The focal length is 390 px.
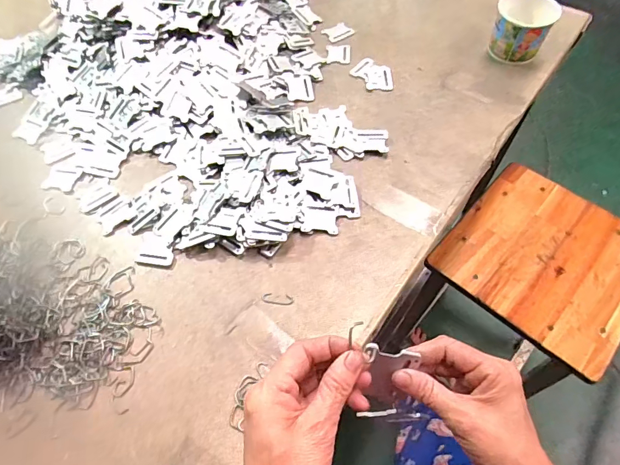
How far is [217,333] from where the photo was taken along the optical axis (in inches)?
18.10

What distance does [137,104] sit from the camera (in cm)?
62.9

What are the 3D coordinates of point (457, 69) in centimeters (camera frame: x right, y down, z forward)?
(25.5, -28.2, 68.1)

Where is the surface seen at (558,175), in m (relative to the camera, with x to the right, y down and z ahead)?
(0.957, -0.219, 1.517)

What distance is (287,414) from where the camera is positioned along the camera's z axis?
0.236 metres

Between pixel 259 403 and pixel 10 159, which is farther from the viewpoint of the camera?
pixel 10 159

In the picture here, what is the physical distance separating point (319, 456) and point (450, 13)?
2.652 ft

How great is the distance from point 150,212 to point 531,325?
58.6cm

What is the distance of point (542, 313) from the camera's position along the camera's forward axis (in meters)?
0.608

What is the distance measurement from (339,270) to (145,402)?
0.863 ft

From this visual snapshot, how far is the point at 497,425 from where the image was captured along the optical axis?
25.6 cm

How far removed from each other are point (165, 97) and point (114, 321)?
13.94 inches

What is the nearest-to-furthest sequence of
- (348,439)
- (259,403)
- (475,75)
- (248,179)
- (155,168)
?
(259,403) → (248,179) → (155,168) → (475,75) → (348,439)

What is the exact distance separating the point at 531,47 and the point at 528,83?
0.054 metres

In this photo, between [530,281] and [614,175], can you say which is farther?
[614,175]

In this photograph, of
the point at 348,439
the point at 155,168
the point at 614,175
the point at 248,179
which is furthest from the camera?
the point at 614,175

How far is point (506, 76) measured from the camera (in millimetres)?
658

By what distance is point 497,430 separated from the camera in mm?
255

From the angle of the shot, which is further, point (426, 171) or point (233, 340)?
point (426, 171)

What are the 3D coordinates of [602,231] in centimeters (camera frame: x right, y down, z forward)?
(50.1, -0.2, 67.4)

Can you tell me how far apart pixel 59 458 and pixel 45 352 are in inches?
4.56

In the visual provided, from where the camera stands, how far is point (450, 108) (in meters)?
0.629

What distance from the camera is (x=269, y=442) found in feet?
0.737
